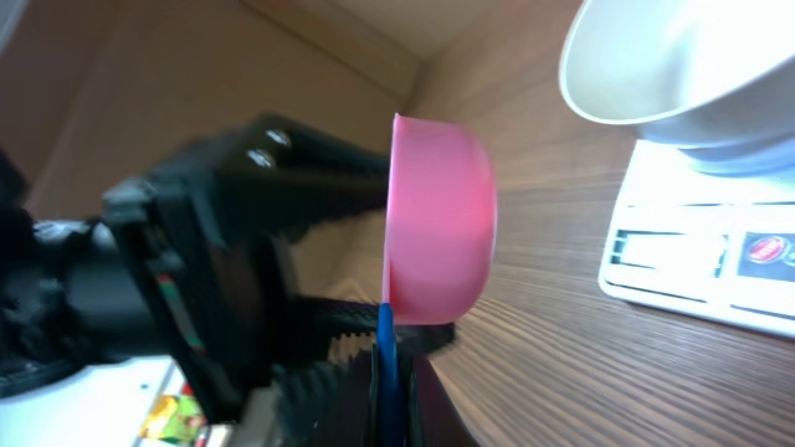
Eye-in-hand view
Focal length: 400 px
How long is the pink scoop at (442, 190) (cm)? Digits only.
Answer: 6
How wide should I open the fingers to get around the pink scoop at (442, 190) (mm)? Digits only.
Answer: 30
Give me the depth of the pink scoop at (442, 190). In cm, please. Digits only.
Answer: 11
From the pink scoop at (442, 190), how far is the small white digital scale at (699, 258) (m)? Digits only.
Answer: 0.19
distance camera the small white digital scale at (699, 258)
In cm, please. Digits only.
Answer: 22
